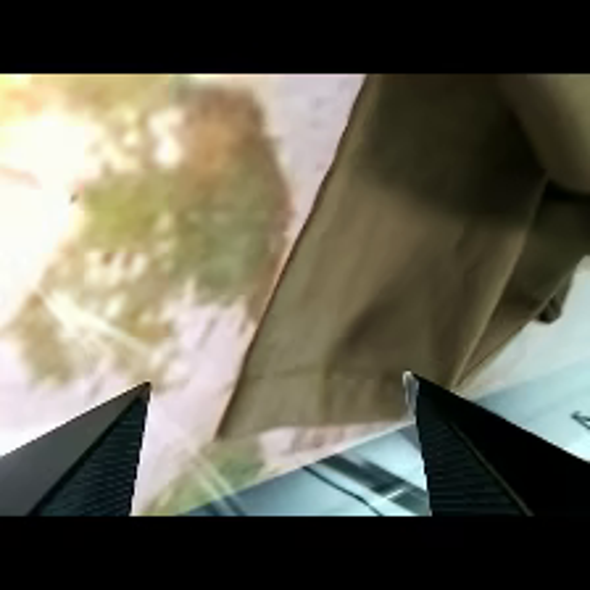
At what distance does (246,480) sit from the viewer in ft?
0.877

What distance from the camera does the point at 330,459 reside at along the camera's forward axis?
301mm

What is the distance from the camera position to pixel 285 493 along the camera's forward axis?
0.955 ft

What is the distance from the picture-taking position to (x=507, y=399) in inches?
15.59

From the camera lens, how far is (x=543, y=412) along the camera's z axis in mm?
447

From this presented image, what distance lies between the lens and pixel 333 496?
32.0 centimetres

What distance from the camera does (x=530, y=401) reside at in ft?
1.386

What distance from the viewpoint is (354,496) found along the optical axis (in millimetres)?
333

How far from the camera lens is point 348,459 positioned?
0.312 m

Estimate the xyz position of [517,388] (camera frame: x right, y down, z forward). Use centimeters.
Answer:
(15.2, 5.2, 39.7)
